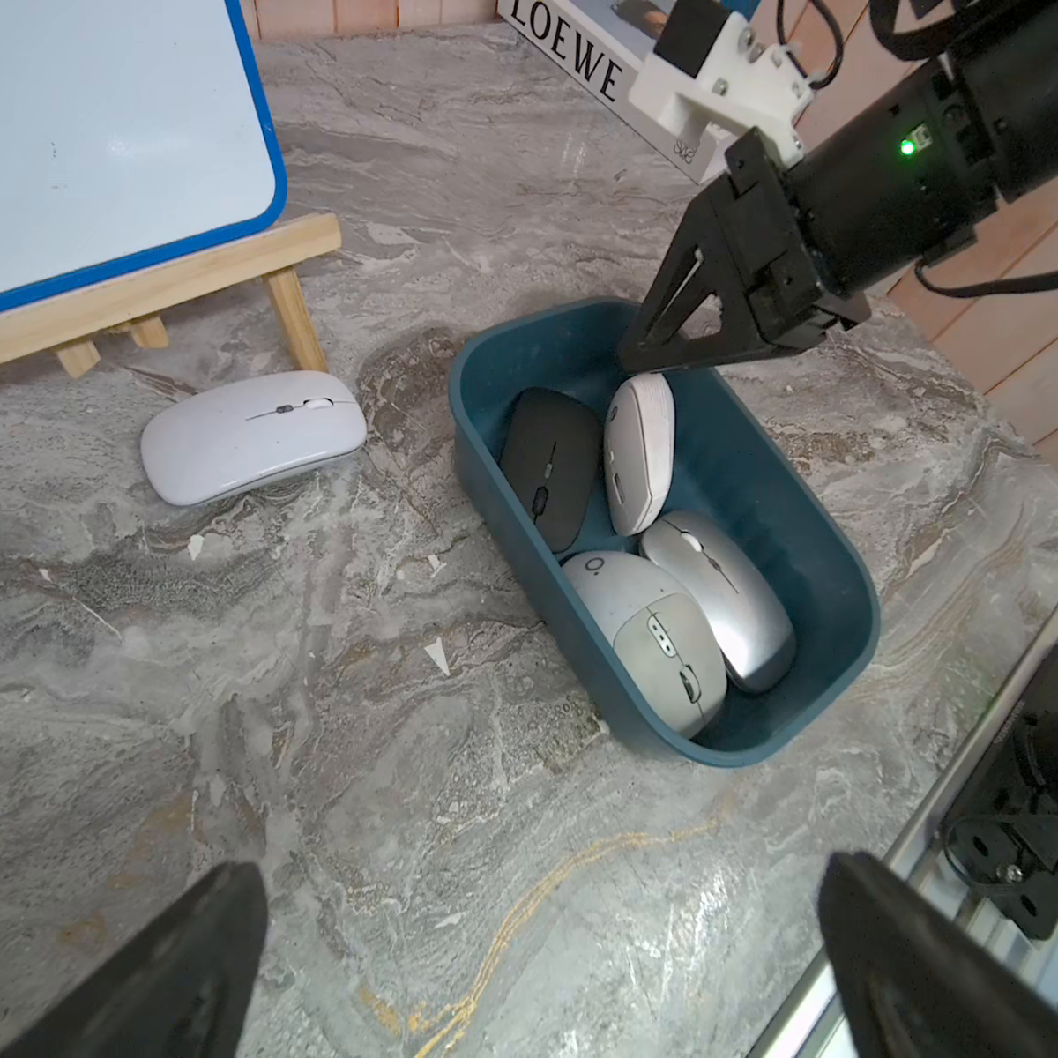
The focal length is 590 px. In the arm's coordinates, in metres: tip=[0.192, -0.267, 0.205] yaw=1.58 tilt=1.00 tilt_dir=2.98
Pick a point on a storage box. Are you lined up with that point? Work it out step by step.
Storage box: at (801, 524)
Spot straight below the gripper: (431, 884)
Error right in the image ≈ 0.193 m
Error up in the image ≈ 0.171 m
Image right, in the arm's axes = (cos(yaw), sin(yaw)) = (cos(1.58), sin(1.58)) = (-0.009, 1.000)
Image up, in the arm's axes = (-sin(yaw), cos(yaw)) = (-1.000, -0.009)
Move = error right × image right + error up × image up = 0.193 × (-0.009, 1.000) + 0.171 × (-1.000, -0.009) = (-0.173, 0.191) m
Goal = tip + move = (0.192, -0.267) + (-0.173, 0.191) = (0.019, -0.076) m
Length of the move = √((-0.173)² + 0.191²) = 0.258 m
Lined up (within 0.02 m)? 0.258 ≥ 0.02, so no
